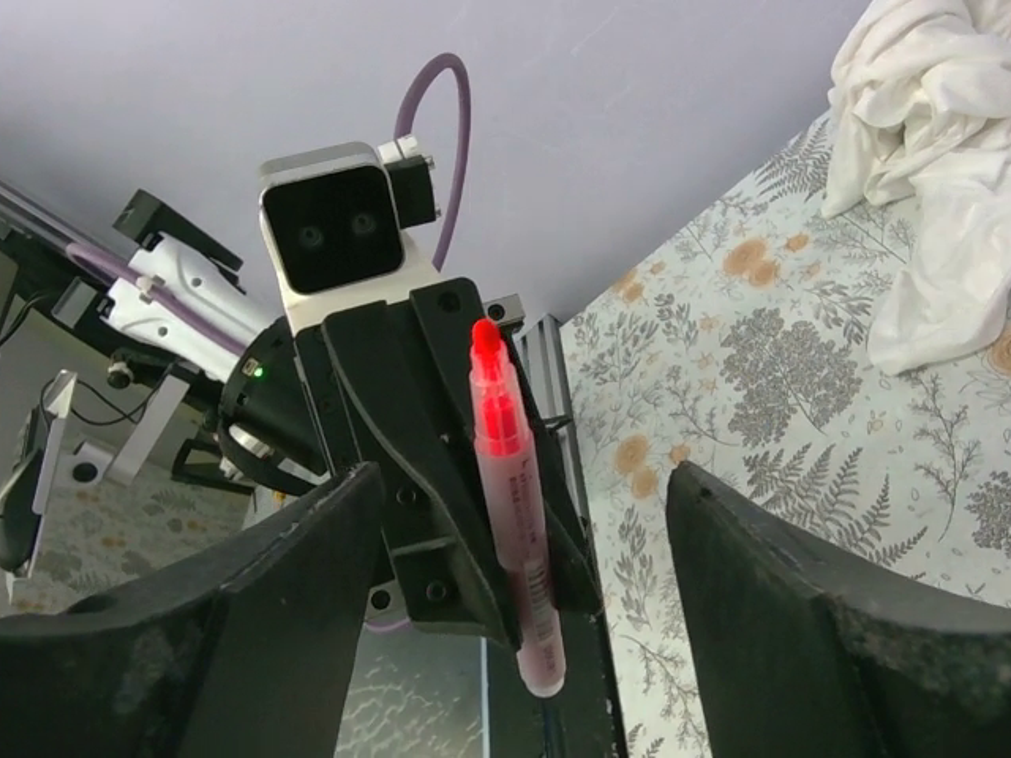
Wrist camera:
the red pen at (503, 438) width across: 1.1 cm
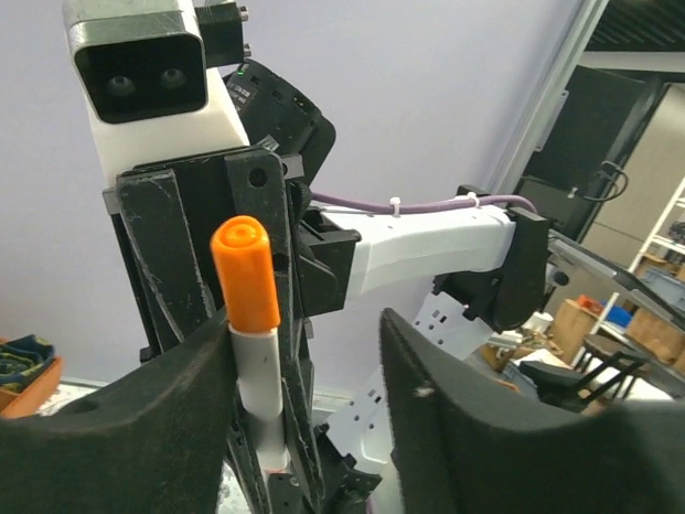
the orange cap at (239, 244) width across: 1.2 cm
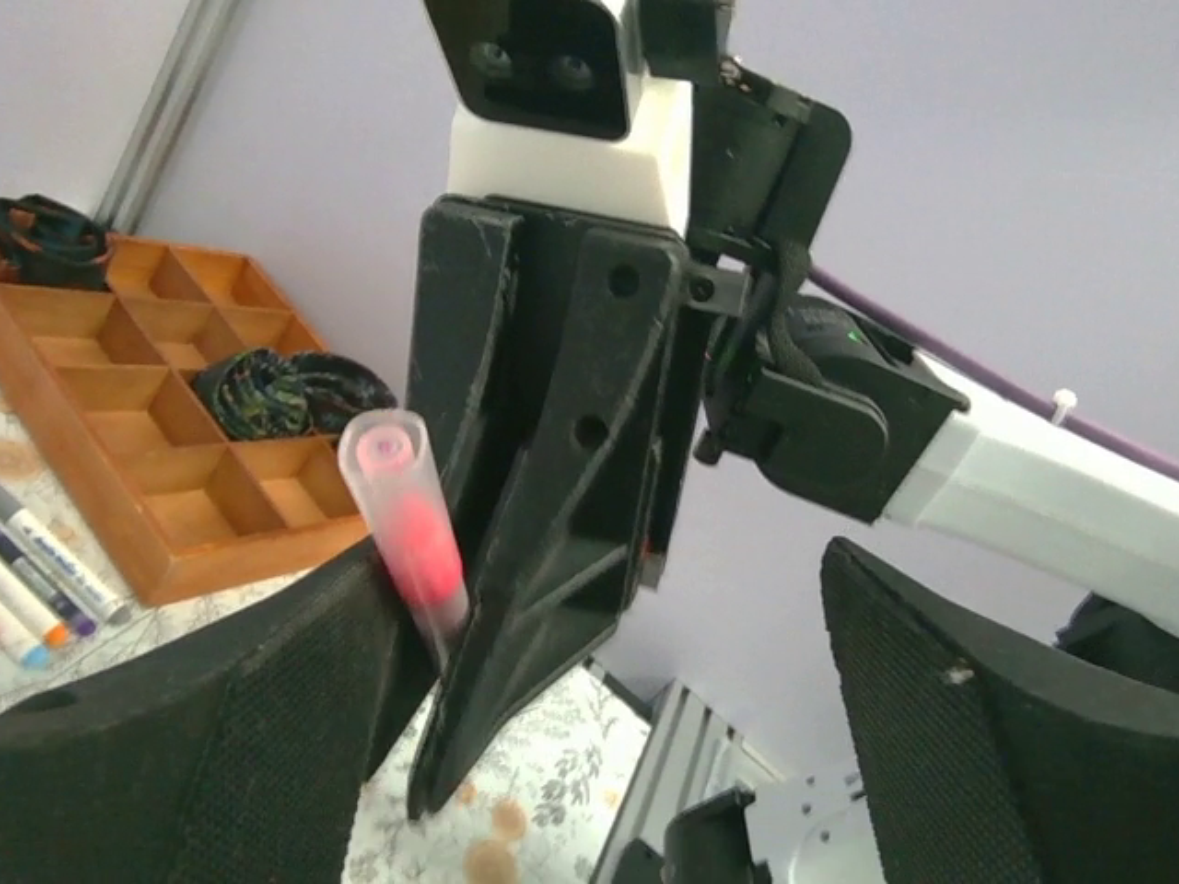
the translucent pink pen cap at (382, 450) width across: 1.2 cm
